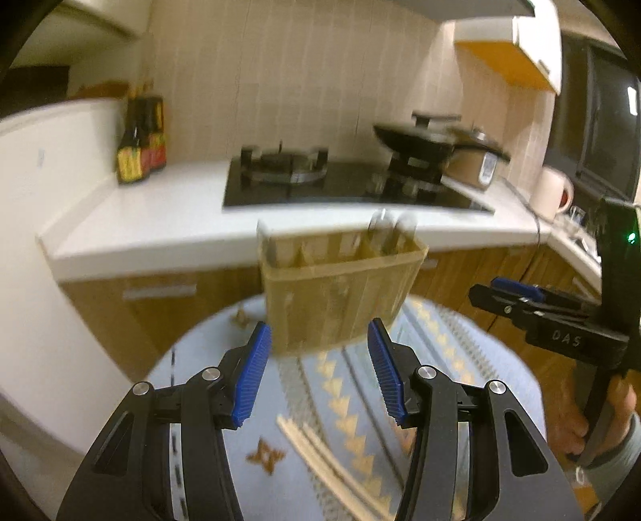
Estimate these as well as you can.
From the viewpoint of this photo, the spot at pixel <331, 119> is 78.0 centimetres away.
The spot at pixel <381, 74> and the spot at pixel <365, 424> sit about 104.0 centimetres from each other.
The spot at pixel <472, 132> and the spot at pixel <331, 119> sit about 56.7 centimetres from each other.
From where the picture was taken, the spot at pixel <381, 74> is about 70.8 centimetres away.
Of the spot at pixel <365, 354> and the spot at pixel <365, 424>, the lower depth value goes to the spot at pixel <365, 424>.
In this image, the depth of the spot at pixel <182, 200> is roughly 40.6 centimetres.
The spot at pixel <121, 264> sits 28.0 centimetres from the camera.
